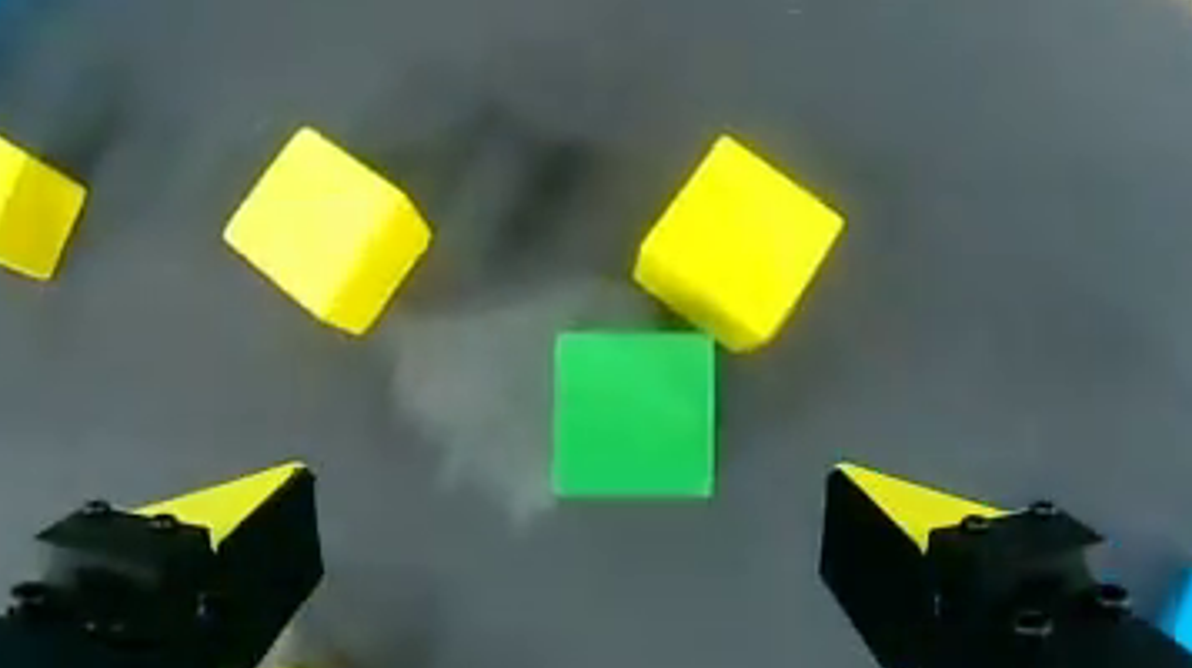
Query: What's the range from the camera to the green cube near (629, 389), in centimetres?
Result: Depth: 12.2 centimetres.
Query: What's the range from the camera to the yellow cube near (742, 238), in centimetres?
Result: Depth: 13.0 centimetres.
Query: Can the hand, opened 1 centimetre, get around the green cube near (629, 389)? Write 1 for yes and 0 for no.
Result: 0
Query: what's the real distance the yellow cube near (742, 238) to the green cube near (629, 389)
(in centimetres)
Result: Around 3.5 centimetres.
